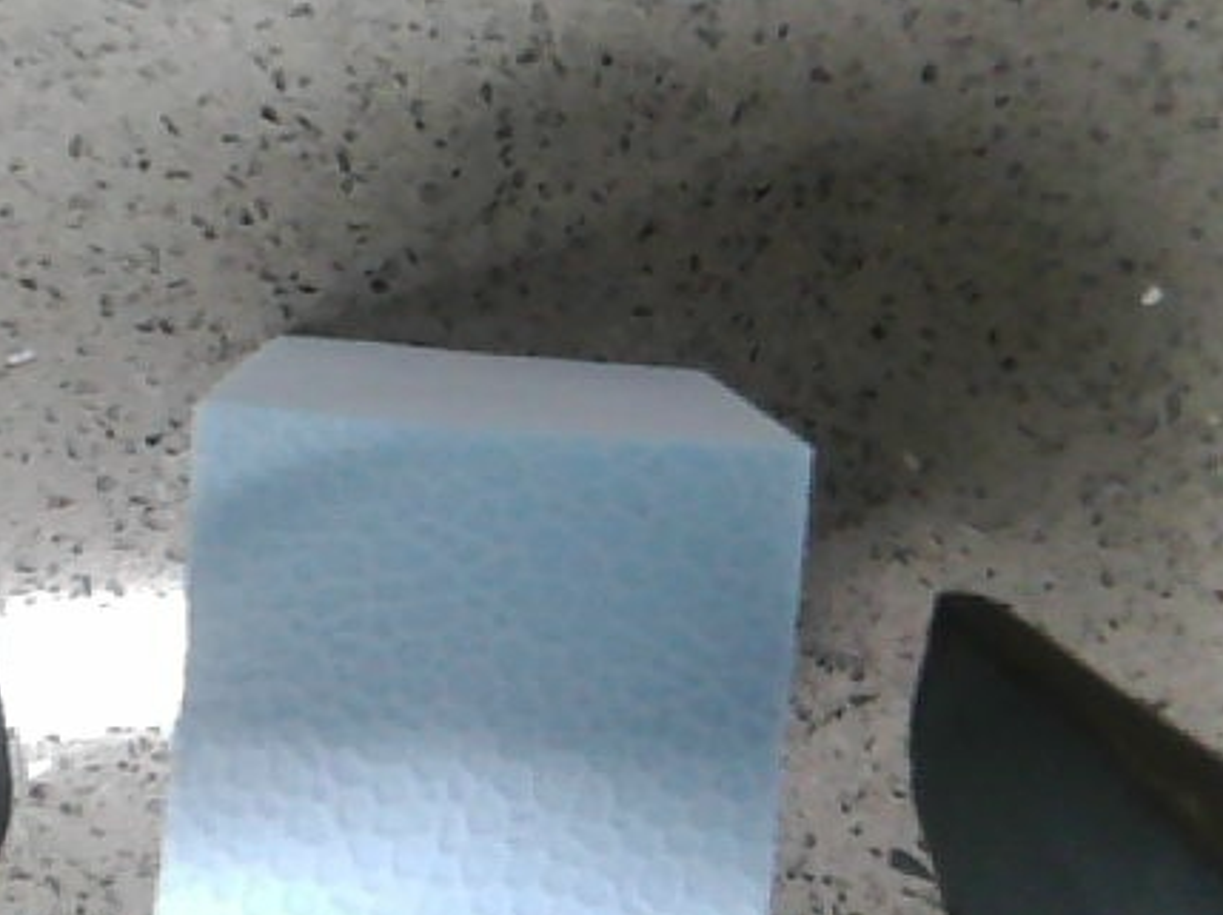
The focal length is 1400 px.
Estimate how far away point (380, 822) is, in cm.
13.8
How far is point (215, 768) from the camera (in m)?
0.137
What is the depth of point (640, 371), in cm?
18.9
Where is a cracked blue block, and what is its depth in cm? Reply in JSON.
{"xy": [474, 791], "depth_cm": 13.8}
